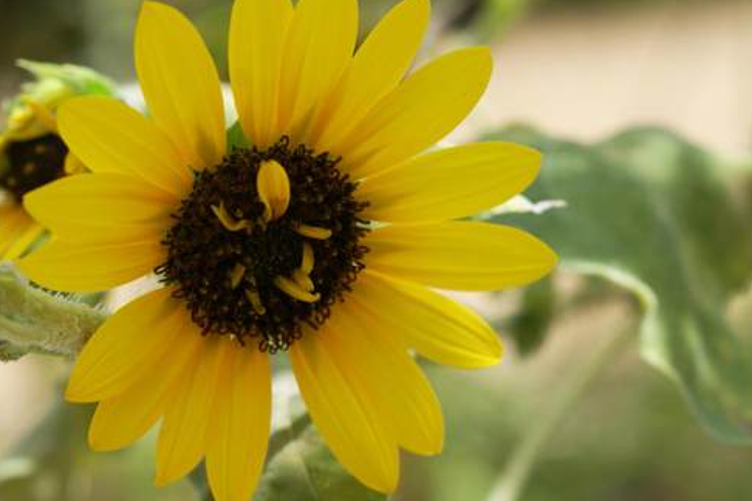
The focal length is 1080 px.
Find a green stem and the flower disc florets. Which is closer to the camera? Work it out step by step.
Green stem: pixel (539, 439), depth ≈ 21.7 cm
Flower disc florets: pixel (266, 245), depth ≈ 15.5 cm
Compare the depths: 15.5 < 21.7
Closer: flower disc florets
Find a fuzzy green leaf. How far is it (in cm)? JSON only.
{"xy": [678, 266], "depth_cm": 18.7}
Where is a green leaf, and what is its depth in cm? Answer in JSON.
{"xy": [302, 487], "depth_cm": 15.2}
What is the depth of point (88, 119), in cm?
13.5
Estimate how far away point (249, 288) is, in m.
0.152
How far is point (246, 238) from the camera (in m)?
0.154
